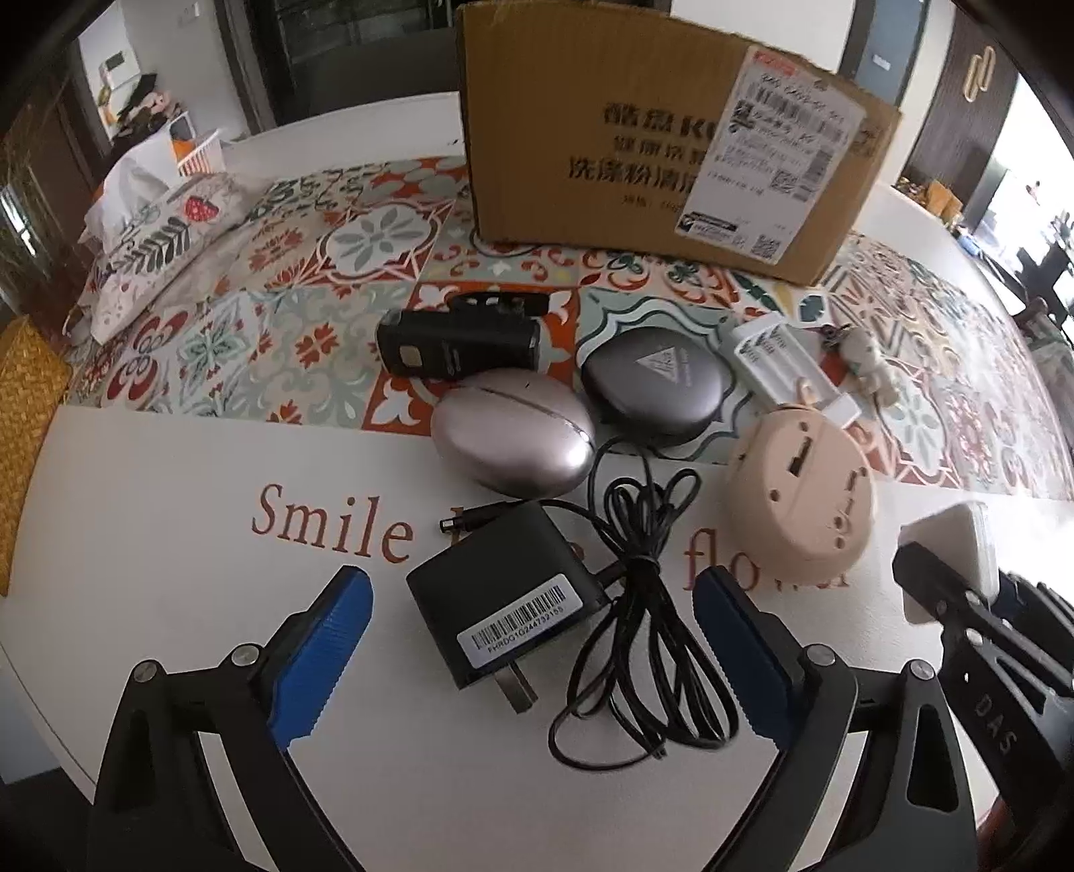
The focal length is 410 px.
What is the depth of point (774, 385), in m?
0.181
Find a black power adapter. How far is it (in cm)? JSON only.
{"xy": [496, 604], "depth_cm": 11.7}
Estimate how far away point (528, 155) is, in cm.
17.6
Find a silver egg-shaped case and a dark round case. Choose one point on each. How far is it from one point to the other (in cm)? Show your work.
Silver egg-shaped case: at (513, 440), depth ≈ 14.4 cm
Dark round case: at (654, 383), depth ≈ 15.6 cm
Gap in the image plane ≈ 5.9 cm
Depth gap = 15.6 − 14.4 = 1.2 cm
Distance = √(gap in the image plane² + depth gap²) = √(5.9² + 1.2²) = 6.0 cm
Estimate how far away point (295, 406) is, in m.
0.183
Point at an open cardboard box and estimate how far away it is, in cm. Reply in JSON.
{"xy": [664, 141], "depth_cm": 15.8}
